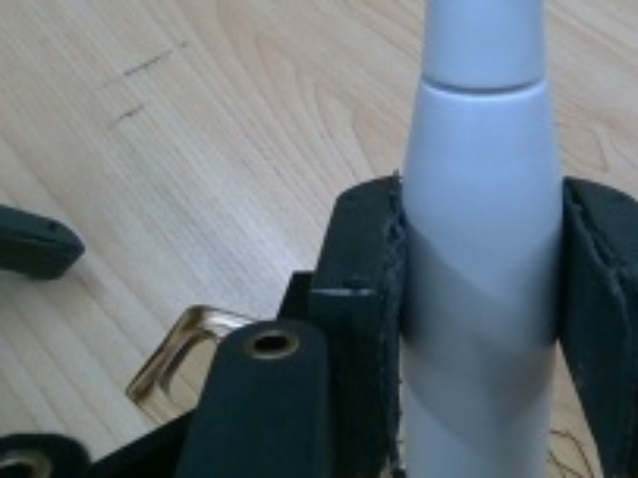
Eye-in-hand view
**How far away does the white handle near (482, 130) sit from the point where this was shot?**
About 81 mm

**Is the spot at (196, 199) nearer to the camera than the spot at (476, 83), or the other way round?**
The spot at (476, 83)

**For this image, determine the depth of the spot at (39, 268).**
About 237 mm

